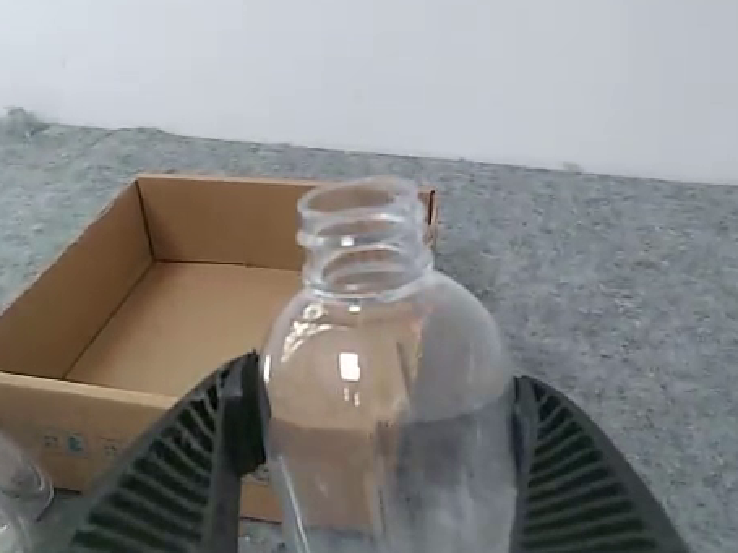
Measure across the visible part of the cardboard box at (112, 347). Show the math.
Real span: about 15.5 cm
Edges: (18, 441), (281, 181)
Span in the image = sqrt((281 - 18)^2 + (441 - 181)^2) = 370 px
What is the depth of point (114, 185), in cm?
45.8
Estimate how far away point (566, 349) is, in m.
0.300
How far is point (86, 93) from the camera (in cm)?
51.9
